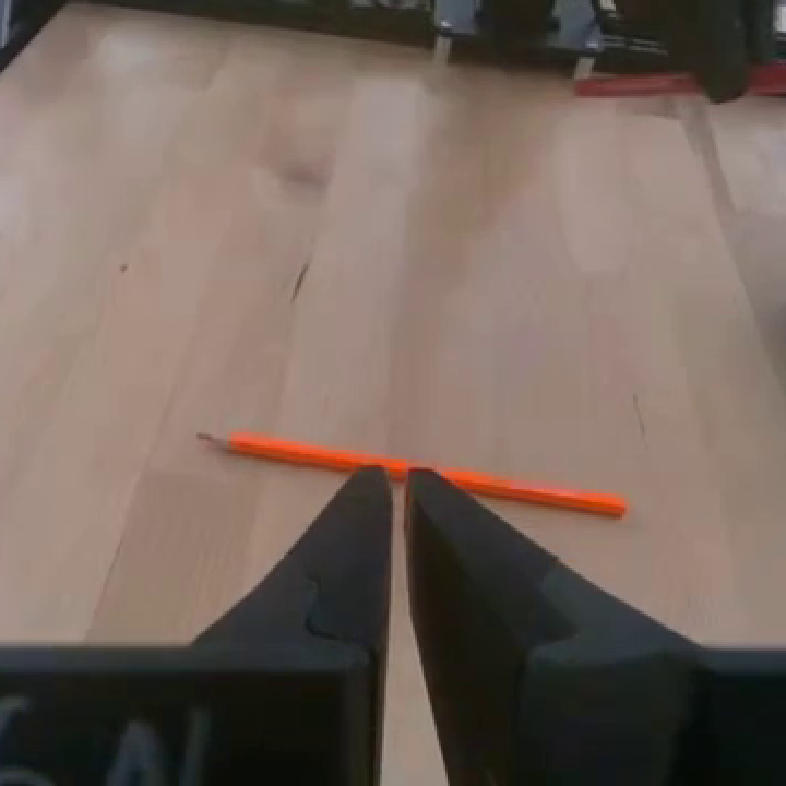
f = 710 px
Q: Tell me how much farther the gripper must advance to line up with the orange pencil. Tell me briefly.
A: Approx. 0.170 metres.
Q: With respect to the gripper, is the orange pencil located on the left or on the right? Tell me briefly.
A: Easy: left.
